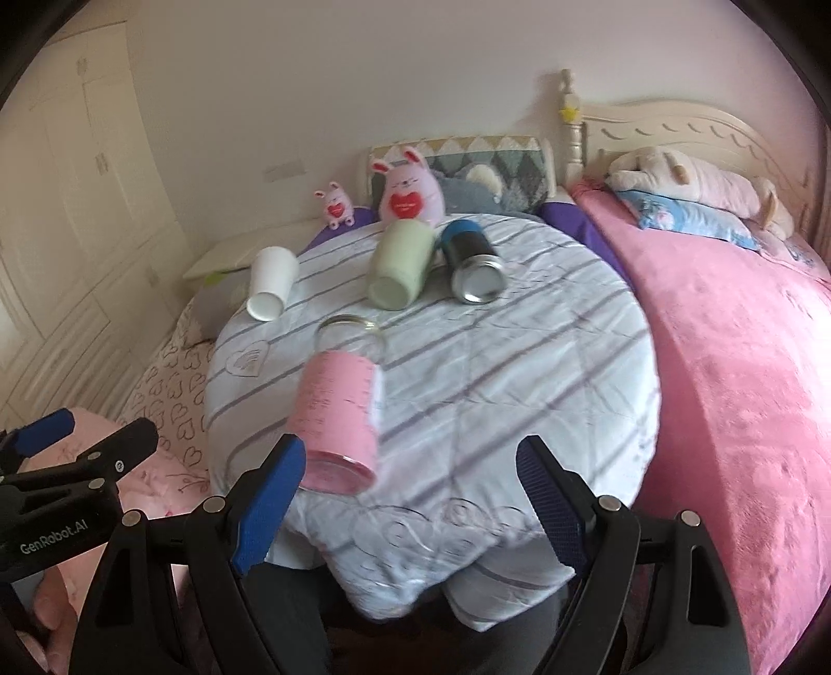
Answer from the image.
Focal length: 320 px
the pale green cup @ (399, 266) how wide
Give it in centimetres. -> 6.6 centimetres
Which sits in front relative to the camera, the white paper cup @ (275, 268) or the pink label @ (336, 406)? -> the pink label
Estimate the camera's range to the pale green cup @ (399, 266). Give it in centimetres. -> 34.5 centimetres
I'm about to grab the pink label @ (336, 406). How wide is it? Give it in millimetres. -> 60 millimetres
